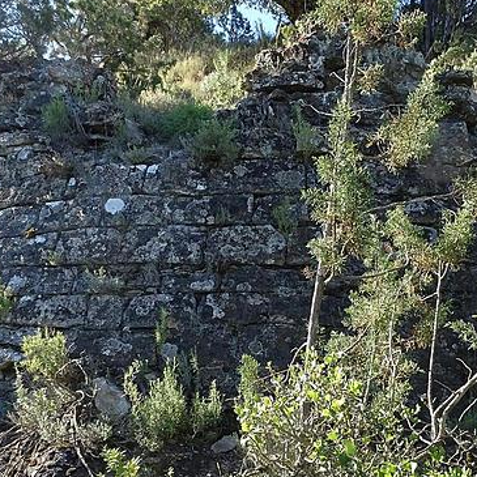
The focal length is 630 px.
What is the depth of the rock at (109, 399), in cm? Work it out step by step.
Opposite edges: (93, 384), (129, 411)
Actual size: about 34.3 cm
Size in the image = sqrt((129 - 93)^2 + (411 - 384)^2) = 45 px
Distance from the camera = focal length * actual size / size in the image = 630 * 34.3 / 45 = 480.2 cm
